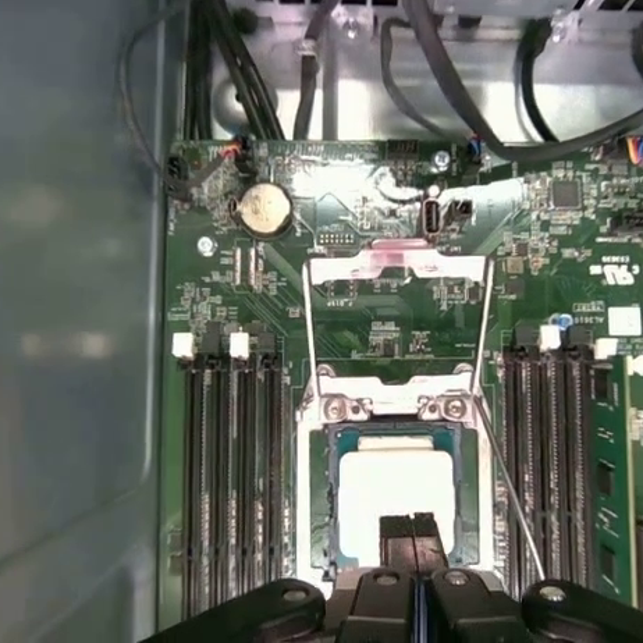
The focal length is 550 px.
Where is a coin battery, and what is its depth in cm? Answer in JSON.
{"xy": [265, 210], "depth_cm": 21.7}
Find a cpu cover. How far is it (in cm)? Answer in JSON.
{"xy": [394, 265], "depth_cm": 22.2}
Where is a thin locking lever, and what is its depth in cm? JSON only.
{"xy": [514, 490], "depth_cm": 21.4}
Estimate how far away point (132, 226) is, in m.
0.195
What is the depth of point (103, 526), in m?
0.171
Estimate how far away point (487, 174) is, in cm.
22.7
